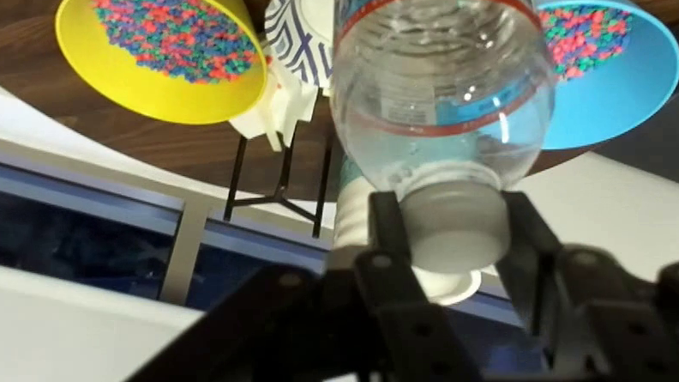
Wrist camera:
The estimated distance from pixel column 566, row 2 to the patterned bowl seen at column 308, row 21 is 21.4 cm.
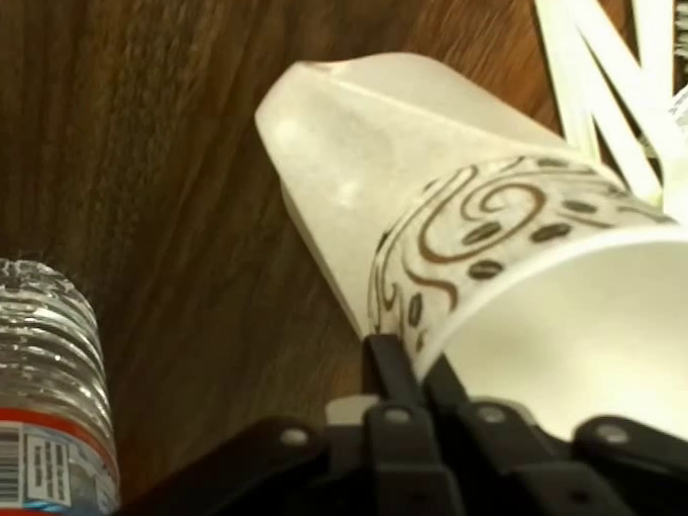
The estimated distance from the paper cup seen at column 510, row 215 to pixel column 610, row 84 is 18.9 cm.
